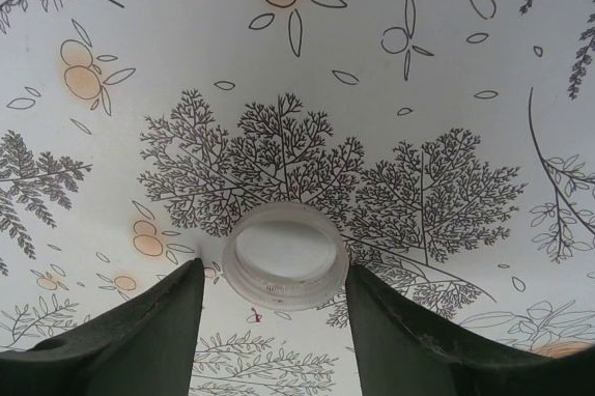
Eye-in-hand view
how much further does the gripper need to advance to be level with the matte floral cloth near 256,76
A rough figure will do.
19 millimetres.
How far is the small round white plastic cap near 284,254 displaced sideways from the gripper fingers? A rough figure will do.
Right 4 millimetres.
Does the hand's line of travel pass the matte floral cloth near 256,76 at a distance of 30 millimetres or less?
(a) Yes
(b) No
b
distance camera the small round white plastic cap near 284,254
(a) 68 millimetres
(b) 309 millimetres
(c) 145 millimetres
c
